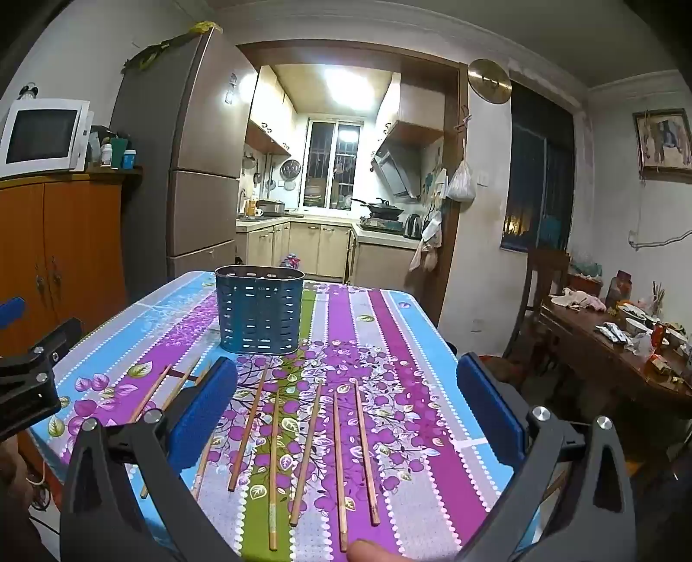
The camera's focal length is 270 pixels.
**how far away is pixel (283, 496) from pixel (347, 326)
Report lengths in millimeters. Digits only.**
419

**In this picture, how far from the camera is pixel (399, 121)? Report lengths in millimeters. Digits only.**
1592

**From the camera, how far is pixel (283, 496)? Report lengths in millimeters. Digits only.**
197

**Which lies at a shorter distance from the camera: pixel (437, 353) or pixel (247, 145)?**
pixel (437, 353)

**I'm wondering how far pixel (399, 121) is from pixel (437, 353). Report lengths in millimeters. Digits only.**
1700

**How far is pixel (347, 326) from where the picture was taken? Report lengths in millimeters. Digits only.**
594

